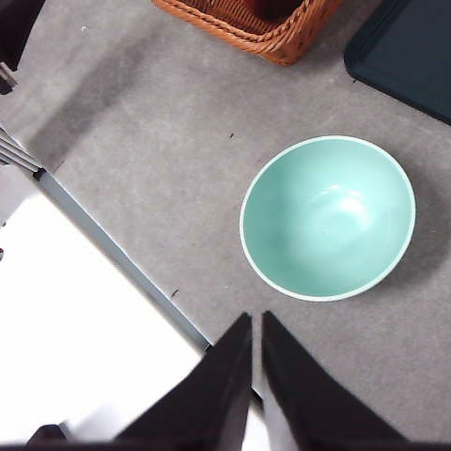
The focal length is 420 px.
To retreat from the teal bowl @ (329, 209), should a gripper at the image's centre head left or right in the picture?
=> Left
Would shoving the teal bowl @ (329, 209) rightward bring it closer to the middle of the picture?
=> No
